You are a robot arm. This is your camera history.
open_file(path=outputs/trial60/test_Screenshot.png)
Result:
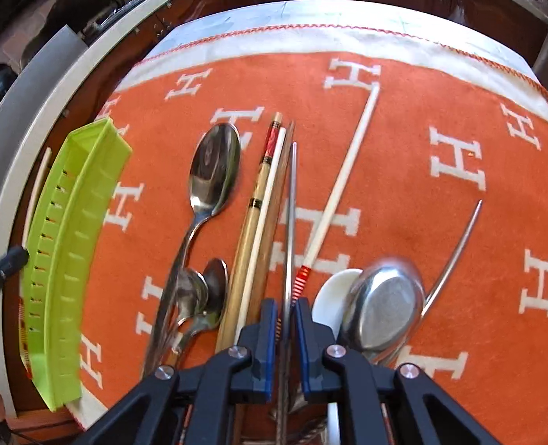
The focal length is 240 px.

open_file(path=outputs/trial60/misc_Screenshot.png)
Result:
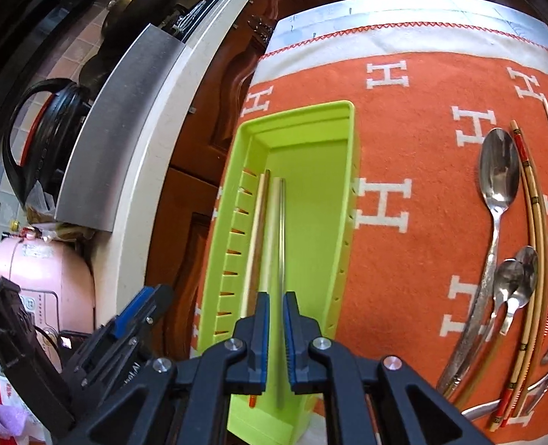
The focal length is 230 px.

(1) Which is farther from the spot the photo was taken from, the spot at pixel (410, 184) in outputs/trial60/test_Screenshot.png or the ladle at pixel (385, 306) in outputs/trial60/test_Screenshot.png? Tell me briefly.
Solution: Farther: the spot at pixel (410, 184) in outputs/trial60/test_Screenshot.png
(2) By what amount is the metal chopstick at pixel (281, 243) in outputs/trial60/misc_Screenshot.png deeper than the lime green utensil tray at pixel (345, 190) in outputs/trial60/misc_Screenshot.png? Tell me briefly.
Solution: Something like 7.2cm.
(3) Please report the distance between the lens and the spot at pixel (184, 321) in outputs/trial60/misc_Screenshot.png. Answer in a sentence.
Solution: The depth is 32.5cm.
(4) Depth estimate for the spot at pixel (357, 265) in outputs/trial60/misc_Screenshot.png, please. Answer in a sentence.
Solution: The camera is 17.3cm from the spot at pixel (357, 265) in outputs/trial60/misc_Screenshot.png.
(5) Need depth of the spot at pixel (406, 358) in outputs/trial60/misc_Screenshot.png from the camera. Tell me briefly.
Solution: Around 13.0cm.
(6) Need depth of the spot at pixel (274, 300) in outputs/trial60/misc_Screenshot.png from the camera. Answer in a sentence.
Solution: The depth is 20.8cm.
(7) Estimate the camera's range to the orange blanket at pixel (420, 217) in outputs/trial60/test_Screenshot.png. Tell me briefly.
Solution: Somewhere near 12.3cm.
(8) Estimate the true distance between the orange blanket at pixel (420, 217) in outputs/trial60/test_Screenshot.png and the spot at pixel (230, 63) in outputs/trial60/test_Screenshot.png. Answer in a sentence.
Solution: I get 23.7cm.
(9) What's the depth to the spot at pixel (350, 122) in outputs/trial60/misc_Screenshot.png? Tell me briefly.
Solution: 15.1cm from the camera.
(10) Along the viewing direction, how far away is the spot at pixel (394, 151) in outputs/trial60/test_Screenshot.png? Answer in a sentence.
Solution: I'd estimate 14.0cm.
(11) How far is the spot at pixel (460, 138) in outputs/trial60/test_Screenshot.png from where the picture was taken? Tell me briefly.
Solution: 13.0cm or so.
